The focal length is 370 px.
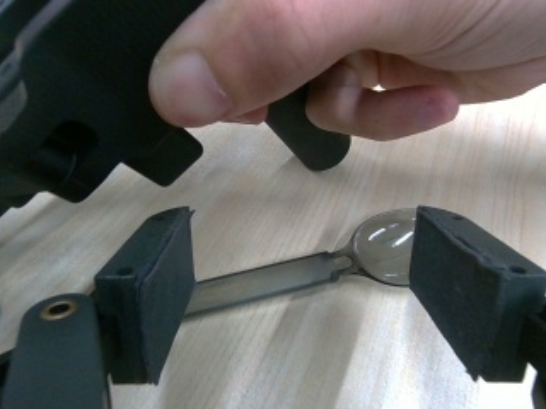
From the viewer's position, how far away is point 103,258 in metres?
0.128

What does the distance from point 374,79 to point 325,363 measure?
0.084m

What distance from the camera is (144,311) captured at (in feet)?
0.240

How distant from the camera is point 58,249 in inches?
5.08

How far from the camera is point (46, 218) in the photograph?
13.6 cm

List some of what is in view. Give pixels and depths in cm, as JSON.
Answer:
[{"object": "metal spoon", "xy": [383, 247], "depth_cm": 13.6}]

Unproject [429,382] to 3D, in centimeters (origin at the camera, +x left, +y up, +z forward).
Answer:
(-4.8, -5.5, 11.3)

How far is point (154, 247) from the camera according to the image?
0.083 metres

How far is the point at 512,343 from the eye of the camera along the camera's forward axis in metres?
0.077

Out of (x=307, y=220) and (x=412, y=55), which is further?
(x=307, y=220)

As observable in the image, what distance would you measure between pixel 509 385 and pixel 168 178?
122 mm

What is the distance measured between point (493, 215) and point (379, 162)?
0.053 metres

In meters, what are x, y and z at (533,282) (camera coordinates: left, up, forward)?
(-0.052, -0.016, 0.073)

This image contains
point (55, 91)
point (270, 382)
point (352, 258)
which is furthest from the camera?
point (352, 258)

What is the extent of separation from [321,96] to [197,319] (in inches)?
3.07

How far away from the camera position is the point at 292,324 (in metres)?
0.120

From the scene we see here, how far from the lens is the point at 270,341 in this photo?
116mm

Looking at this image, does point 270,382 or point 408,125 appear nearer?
point 408,125
